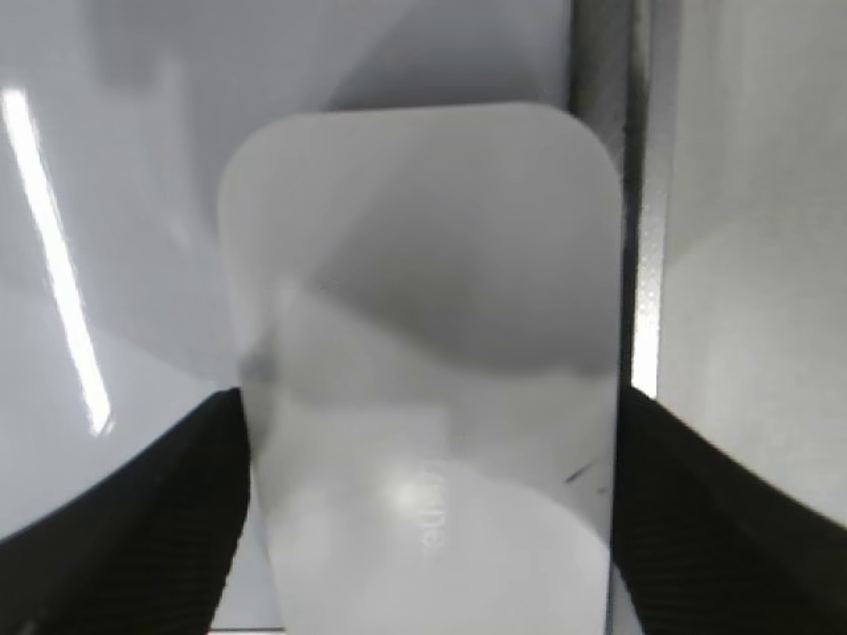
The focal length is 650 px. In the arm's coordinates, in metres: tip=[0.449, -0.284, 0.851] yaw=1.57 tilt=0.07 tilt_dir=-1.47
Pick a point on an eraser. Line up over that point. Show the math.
Eraser: at (424, 359)
Where the gripper would land: (420, 429)
Gap right in the picture ~ 0.001 m
Gap up in the picture ~ 0.019 m
Picture right, in the arm's axes = (cos(yaw), sin(yaw)) = (cos(1.57), sin(1.57)) = (0.001, 1.000)
Picture up, in the arm's axes = (-sin(yaw), cos(yaw)) = (-1.000, 0.001)
Move = gap right * picture right + gap up * picture up = 0.001 * (0.001, 1.000) + 0.019 * (-1.000, 0.001) = (-0.019, 0.001) m
New position = tip + move = (0.449, -0.284) + (-0.019, 0.001) = (0.430, -0.283) m
Length of the move = sqrt((-0.019)**2 + 0.001**2) = 0.019 m
Lined up to begin with (within 0.02 m)? 0.019 < 0.02, so yes
